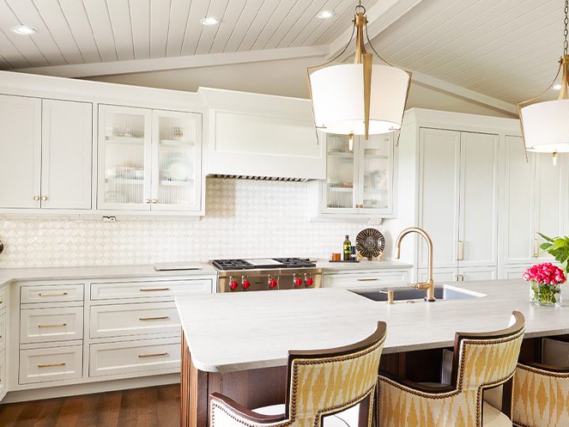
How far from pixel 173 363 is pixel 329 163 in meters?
2.30

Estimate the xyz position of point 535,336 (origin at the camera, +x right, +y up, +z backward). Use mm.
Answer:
(1080, -527, -1911)

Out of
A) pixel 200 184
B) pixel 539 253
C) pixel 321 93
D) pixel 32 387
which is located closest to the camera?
pixel 321 93

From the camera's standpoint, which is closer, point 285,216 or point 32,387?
point 32,387

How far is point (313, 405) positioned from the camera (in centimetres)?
132

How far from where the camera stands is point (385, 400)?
66.3 inches

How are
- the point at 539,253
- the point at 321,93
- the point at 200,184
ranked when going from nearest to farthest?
the point at 321,93
the point at 200,184
the point at 539,253

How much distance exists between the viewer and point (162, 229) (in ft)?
14.1

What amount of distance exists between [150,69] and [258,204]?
1.56m

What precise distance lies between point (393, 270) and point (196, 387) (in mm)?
2953

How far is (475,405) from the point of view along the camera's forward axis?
1549 millimetres

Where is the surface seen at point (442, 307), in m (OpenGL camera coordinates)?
(0.83, -0.49, -2.37)

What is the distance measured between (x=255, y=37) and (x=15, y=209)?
2345 millimetres

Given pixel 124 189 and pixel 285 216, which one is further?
pixel 285 216

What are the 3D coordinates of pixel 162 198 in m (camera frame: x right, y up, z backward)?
(-1.02, 0.12, -4.00)

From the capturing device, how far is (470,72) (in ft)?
15.8

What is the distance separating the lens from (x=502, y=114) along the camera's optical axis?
5566mm

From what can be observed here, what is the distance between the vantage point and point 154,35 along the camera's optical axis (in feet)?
11.9

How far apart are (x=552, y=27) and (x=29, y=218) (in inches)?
178

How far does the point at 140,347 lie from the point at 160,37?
2.40 metres

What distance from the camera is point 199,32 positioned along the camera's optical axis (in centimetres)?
371

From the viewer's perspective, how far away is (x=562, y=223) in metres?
5.08

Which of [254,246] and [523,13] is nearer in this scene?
[523,13]
